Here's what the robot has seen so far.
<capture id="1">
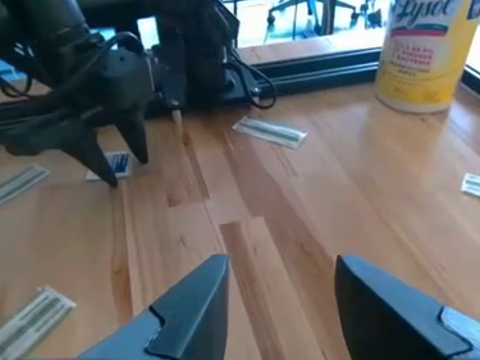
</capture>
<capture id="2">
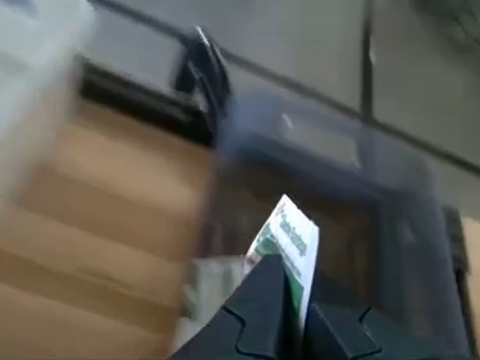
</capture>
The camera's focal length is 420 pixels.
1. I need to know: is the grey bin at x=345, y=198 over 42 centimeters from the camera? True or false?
false
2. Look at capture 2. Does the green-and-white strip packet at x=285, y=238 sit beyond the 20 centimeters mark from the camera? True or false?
false
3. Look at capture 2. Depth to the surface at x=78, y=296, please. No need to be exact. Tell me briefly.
The camera is 22 centimeters from the surface at x=78, y=296.
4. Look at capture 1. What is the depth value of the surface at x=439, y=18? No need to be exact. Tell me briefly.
It's 46 centimeters away.
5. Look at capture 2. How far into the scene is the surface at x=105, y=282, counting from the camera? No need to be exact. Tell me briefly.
Roughly 23 centimeters.
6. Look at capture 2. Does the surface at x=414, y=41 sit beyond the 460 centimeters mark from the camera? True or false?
false
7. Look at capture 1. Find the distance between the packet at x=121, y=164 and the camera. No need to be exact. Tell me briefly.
Its depth is about 48 centimeters.
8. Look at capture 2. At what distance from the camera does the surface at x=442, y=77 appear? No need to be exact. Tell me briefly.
Roughly 245 centimeters from the viewpoint.
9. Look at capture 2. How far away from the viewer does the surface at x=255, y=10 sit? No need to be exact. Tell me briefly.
That's 214 centimeters.
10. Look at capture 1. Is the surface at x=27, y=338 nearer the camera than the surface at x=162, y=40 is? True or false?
true
